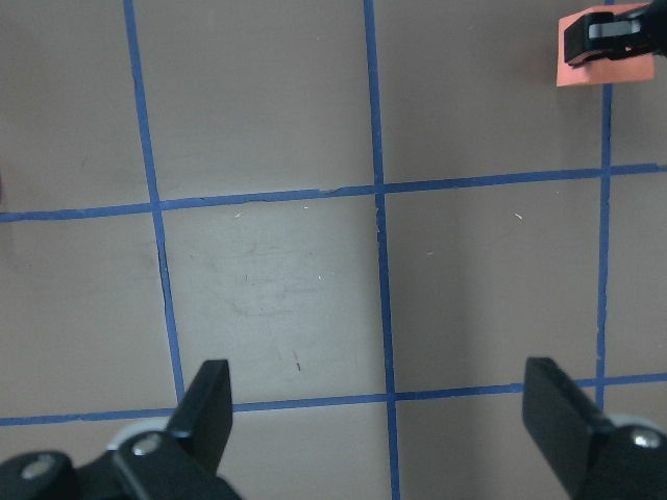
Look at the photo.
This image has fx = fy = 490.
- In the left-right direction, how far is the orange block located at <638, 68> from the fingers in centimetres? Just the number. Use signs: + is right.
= 24.7
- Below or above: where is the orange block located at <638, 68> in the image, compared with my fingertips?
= above
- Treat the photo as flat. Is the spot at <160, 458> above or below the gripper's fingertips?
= below
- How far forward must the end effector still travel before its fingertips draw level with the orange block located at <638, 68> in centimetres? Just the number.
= 31.7
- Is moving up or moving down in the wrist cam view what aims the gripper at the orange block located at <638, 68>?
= up
